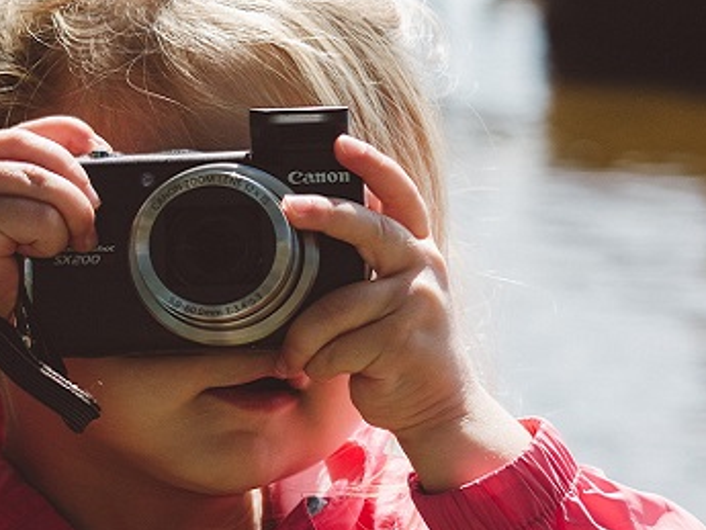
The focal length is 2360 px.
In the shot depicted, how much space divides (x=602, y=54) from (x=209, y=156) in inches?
543

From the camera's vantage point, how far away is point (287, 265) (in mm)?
1449

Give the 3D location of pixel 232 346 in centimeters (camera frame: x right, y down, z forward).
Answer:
(-8, 5, 147)

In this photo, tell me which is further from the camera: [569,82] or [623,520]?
[569,82]

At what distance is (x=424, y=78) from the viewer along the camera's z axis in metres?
1.74

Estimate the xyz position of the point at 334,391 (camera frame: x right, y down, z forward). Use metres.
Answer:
(-0.01, 0.08, 1.56)

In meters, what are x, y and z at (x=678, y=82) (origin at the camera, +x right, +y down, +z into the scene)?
(1.88, -1.05, 13.73)

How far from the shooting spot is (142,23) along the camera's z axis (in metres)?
1.62

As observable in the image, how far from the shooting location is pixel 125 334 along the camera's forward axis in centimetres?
148

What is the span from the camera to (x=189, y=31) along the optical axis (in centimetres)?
159

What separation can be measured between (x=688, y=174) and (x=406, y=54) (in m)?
8.84

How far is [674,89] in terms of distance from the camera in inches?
530

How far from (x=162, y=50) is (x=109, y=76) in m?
0.05

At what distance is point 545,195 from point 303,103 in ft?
26.9

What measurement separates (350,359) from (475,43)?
1506 cm

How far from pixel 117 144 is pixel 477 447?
331mm

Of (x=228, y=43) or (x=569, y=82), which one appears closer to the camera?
(x=228, y=43)

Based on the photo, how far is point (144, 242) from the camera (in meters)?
1.46

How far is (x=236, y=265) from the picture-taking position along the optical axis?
146 centimetres

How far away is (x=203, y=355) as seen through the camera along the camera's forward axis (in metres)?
1.49
